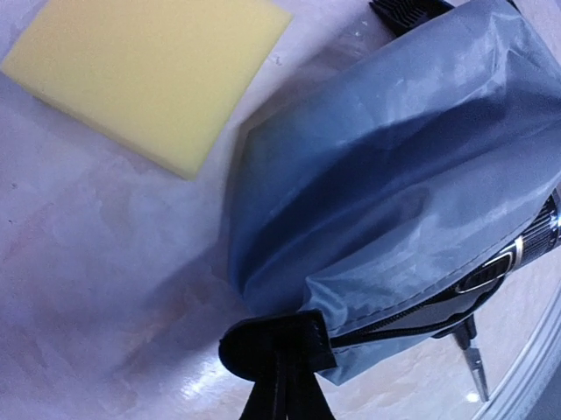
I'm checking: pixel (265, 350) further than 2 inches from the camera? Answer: Yes.
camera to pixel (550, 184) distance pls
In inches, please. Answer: 2.9 inches.
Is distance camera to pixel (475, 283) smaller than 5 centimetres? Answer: No.
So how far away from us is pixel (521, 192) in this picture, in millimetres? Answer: 75 millimetres.
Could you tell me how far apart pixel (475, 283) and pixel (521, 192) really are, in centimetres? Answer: 3.4 centimetres.
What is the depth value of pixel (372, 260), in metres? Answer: 0.083 metres.
